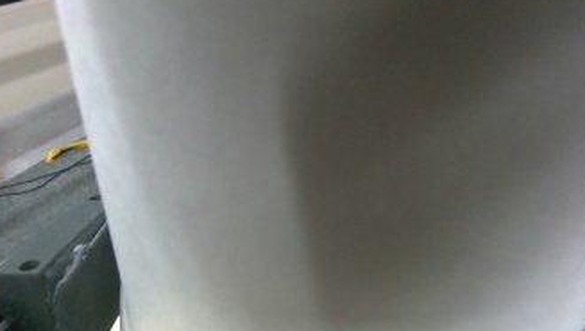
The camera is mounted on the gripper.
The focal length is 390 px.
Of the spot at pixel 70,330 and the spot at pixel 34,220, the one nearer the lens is the spot at pixel 70,330.
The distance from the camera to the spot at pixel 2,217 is 1.25 meters.
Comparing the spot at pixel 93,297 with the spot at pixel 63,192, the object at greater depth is the spot at pixel 63,192.
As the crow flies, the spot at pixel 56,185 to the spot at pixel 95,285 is 1.56 meters.
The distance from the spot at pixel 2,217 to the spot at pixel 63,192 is 0.20 meters.
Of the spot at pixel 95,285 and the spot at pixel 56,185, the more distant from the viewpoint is the spot at pixel 56,185.
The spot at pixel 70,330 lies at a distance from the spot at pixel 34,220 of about 1.46 meters.
